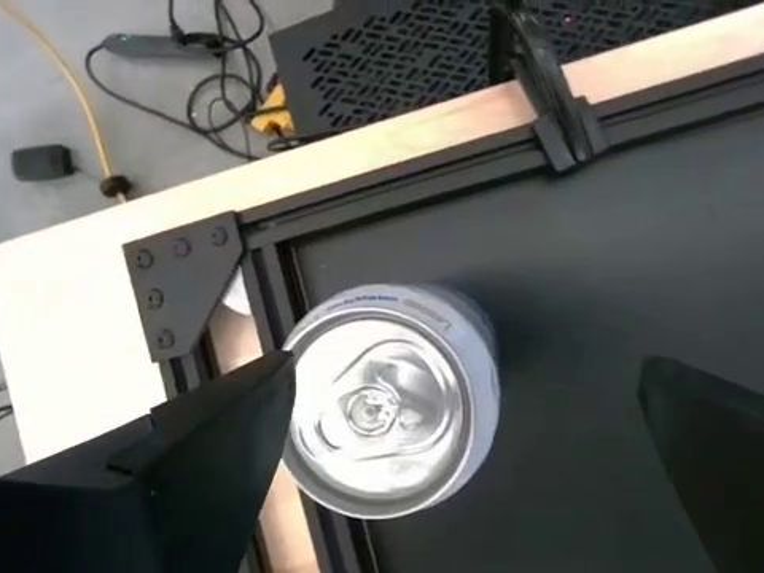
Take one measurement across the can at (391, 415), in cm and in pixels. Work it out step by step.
Real size ~ 5.8 cm
Opposite edges: (391, 285), (391, 518)
Apparent size = 518 - 285 = 233 px
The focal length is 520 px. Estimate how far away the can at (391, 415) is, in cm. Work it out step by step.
Distance from the camera = focal length * real size / apparent size = 520 * 5.8 / 233 = 12.9 cm
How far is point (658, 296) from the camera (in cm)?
24.0
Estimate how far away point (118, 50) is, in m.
1.140
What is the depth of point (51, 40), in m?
1.164
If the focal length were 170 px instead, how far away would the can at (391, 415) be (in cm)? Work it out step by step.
Distance from the camera = focal length * real size / apparent size = 170 * 5.8 / 233 = 4.2 cm
